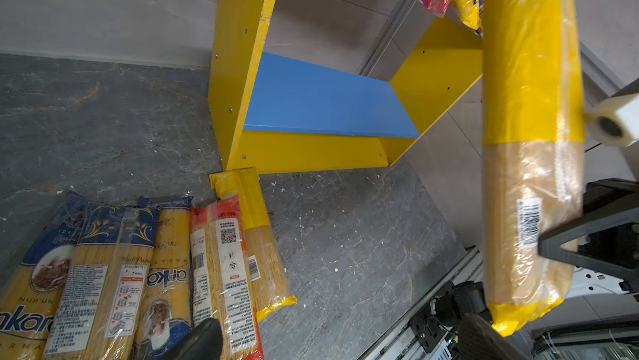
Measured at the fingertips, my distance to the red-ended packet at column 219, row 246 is 35.6 centimetres.
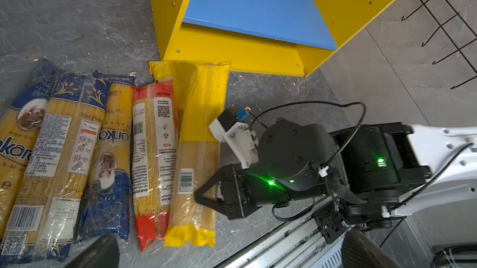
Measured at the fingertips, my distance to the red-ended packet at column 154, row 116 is 37.2 centimetres.
